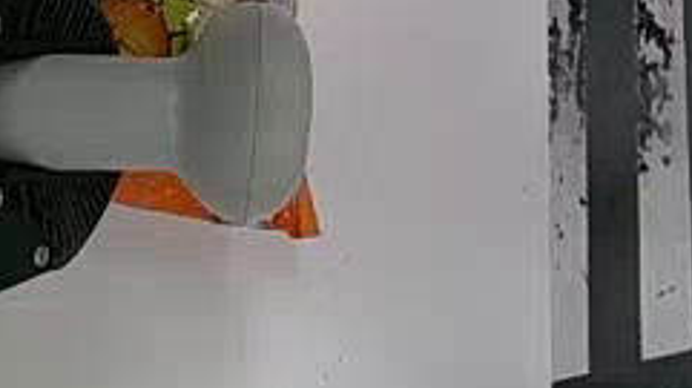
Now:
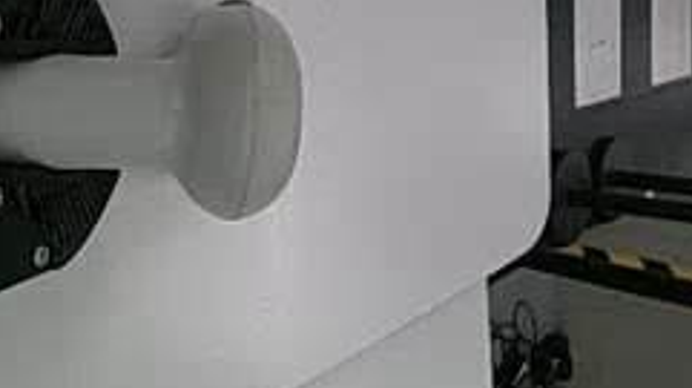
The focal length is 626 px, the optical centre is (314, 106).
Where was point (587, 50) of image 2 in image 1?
[654, 298]
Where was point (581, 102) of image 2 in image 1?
[648, 354]
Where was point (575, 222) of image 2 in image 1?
out of view
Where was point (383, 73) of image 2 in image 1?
out of view
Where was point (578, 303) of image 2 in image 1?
out of view
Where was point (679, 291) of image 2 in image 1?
out of view
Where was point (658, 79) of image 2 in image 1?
out of view
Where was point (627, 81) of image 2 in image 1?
out of view
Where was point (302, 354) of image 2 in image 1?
out of view
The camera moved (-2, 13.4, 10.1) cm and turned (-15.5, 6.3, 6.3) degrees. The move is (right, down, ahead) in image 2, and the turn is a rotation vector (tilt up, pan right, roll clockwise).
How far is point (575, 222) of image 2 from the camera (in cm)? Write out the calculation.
Match in image 1: out of view, so can't triangulate
Estimated depth ≈ 211.7 cm
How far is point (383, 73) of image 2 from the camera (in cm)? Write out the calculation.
Match in image 1: out of view, so can't triangulate
Estimated depth ≈ 32.1 cm
